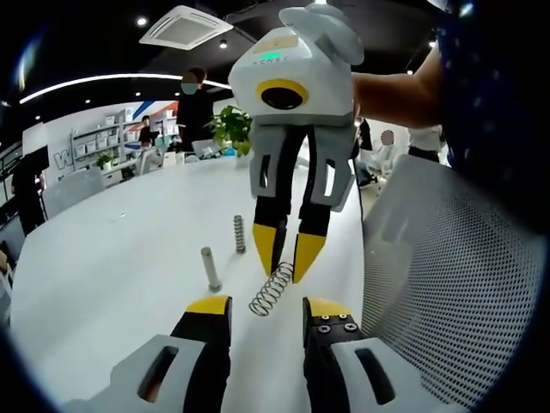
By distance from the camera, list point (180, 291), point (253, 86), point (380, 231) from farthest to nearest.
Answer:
point (380, 231) → point (180, 291) → point (253, 86)

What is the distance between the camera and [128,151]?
11.814 feet

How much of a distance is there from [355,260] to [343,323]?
194 mm

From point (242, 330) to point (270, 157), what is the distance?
0.16 metres

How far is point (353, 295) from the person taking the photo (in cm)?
18.6

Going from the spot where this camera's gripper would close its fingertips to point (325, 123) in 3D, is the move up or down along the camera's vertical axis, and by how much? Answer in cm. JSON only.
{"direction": "up", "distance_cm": 12.4}

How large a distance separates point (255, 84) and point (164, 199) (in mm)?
545

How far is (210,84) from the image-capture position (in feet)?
14.73

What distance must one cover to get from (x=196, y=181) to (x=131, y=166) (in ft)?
9.16

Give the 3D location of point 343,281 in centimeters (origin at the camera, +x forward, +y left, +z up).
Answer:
(20.8, -9.2, -8.8)

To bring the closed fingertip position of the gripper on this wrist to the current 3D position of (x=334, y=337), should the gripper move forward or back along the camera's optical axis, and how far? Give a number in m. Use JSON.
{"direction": "back", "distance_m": 0.051}

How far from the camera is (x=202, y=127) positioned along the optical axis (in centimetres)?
142.9

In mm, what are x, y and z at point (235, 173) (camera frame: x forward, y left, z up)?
(795, 164, 176)

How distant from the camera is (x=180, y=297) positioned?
0.606 ft

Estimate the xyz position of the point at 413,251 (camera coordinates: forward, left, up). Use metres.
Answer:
(0.178, -0.183, -0.050)

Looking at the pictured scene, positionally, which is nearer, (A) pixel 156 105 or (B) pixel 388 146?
(B) pixel 388 146

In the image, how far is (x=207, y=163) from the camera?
113.8 centimetres

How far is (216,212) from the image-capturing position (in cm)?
40.6

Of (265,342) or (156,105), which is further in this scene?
(156,105)

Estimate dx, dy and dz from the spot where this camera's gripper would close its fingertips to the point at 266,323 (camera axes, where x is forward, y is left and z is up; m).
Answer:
(0.045, 0.008, -0.053)

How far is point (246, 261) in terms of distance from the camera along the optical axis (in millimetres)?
252

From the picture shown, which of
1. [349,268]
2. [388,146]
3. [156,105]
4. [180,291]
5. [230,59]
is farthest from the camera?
[156,105]

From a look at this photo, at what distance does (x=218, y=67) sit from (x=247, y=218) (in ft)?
17.28

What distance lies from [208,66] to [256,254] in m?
5.29

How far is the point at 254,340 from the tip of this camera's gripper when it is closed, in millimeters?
70

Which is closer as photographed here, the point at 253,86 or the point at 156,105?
the point at 253,86

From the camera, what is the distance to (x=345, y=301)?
0.588ft
